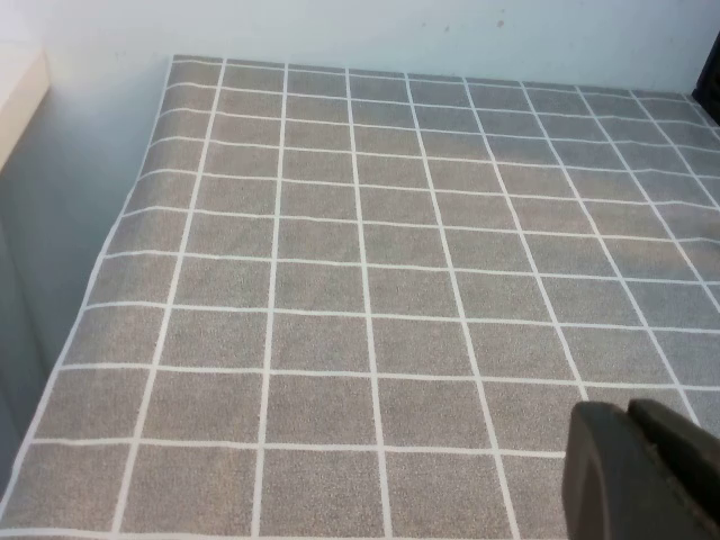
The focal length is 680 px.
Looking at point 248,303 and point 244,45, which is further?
point 244,45

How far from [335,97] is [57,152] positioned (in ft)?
0.871

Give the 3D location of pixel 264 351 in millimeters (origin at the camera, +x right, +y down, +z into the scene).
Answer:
(-44, 35, 326)

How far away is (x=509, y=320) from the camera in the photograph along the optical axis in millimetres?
364

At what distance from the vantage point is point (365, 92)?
21.90 inches

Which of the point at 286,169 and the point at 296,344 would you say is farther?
the point at 286,169

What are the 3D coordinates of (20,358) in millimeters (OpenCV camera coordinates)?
(-359, 85, 735)

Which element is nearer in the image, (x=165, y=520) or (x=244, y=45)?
(x=165, y=520)

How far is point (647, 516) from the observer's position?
76 millimetres

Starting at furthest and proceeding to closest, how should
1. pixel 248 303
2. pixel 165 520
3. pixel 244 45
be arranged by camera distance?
pixel 244 45
pixel 248 303
pixel 165 520

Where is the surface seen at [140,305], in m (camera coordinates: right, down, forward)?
(-0.108, 0.013, 0.340)

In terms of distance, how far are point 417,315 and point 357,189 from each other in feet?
0.398

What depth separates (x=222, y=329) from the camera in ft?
1.096

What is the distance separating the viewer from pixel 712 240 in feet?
1.462

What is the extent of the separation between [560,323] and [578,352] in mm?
21

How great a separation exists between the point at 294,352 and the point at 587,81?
43.1cm

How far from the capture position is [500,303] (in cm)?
37.4

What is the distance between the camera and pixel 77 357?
1.022 ft

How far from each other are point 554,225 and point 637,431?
356 mm

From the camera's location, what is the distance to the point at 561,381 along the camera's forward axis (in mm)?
333

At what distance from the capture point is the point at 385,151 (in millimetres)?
488

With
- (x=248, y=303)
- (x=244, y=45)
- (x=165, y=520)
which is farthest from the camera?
(x=244, y=45)

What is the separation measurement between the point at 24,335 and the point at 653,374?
63.3 centimetres
